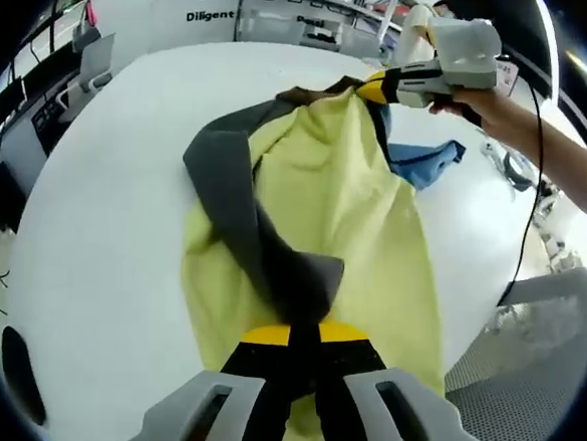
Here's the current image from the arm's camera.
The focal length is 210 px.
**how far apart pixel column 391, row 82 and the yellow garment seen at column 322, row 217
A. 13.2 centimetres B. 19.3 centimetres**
B

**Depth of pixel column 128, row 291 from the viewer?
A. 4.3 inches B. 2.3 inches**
A

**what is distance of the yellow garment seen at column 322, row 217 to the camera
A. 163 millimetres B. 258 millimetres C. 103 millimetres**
A

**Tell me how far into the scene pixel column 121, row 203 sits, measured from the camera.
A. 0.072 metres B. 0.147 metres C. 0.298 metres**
B

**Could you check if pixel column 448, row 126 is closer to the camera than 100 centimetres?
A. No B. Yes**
B

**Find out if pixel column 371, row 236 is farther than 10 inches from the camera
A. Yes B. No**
B

